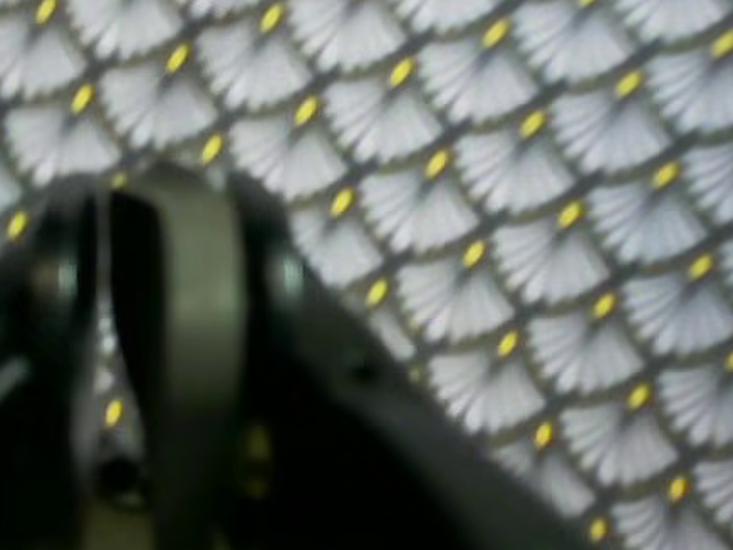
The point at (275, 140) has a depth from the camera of twenty-five centimetres.
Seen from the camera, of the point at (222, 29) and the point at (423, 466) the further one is the point at (222, 29).
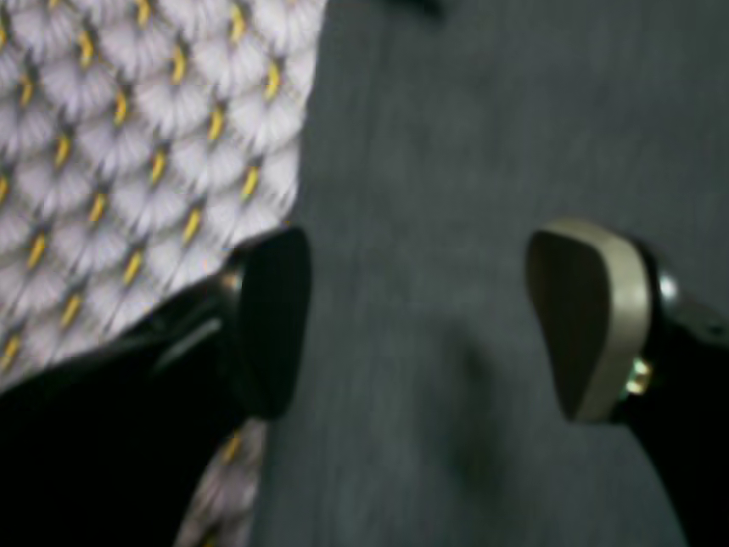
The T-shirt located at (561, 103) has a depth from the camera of seventeen centimetres.
